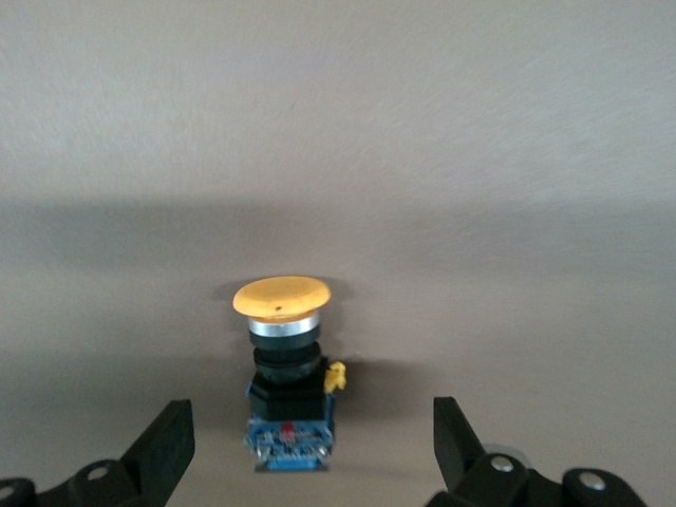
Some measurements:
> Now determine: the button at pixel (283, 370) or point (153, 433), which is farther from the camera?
The button at pixel (283, 370)
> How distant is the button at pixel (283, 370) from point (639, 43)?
19.3 centimeters
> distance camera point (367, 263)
18.2 centimeters
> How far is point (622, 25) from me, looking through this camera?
16.2 centimeters
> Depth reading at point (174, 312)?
18.9 centimeters
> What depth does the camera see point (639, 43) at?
16.3 centimeters
